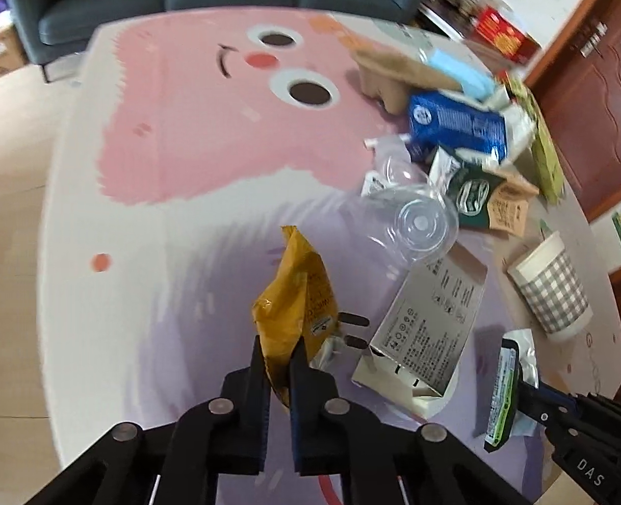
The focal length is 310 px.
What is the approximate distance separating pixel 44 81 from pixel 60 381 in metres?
1.845

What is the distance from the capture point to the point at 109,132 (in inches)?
8.31

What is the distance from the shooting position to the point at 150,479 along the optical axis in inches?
2.11

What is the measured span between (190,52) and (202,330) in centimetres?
29.6

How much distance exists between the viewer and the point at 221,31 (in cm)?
30.7

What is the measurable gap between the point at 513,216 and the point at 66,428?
0.380 metres

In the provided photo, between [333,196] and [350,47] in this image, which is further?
[350,47]

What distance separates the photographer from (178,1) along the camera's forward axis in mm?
950

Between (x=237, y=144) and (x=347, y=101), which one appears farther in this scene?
(x=347, y=101)

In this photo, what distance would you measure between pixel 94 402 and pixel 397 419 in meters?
0.190

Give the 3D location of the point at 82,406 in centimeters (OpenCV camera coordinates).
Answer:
(-13.2, 9.1, 13.1)

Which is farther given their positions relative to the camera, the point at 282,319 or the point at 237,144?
the point at 237,144

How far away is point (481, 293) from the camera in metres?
0.212

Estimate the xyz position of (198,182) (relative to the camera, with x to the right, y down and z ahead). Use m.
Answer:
(-0.080, -0.051, 0.212)

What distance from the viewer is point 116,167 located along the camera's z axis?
7.87 inches

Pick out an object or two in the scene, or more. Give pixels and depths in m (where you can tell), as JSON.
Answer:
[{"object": "yellow wrapper", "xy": [293, 291]}, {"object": "table", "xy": [166, 154], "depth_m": 0.215}]

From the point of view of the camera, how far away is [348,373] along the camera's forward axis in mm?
185

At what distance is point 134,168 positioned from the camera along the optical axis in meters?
0.203
